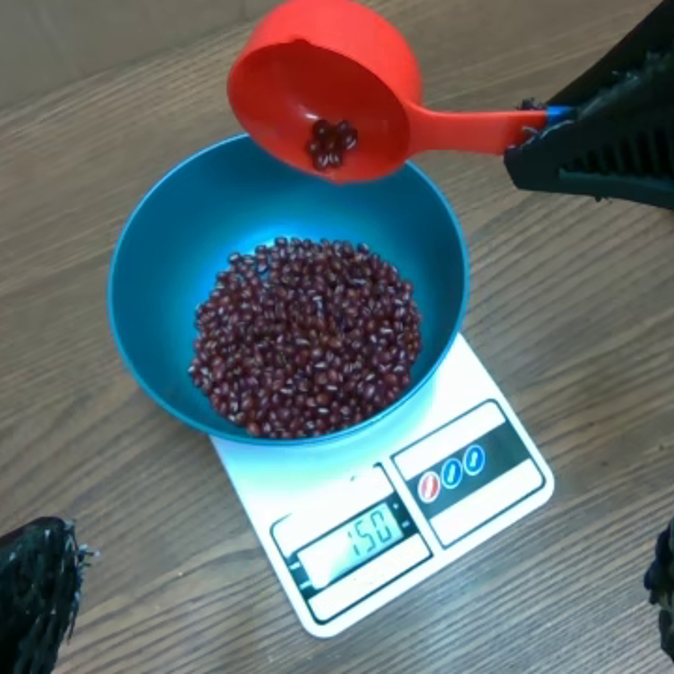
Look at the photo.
Should the gripper go up or down in the onboard camera view so it's aimed squarely at the red scoop at x=324, y=66? Tell me briefly.
=> Should be up.
How far does the hand need to go straight ahead to be even with the white scale at x=375, y=504? Tell me briefly.
=> About 17.9 cm along the axis.
How far is the red scoop at x=324, y=66 in front of your fingers, counting only the direction they point? Tell me briefly.
=> Close to 13.2 cm.
sideways move needed to align with the blue bowl at x=233, y=199? Tell me briefly.
=> 7.9 cm to the left, more or less.
gripper pushed 66 cm where it points... still short of the blue bowl at x=233, y=199?
=> no
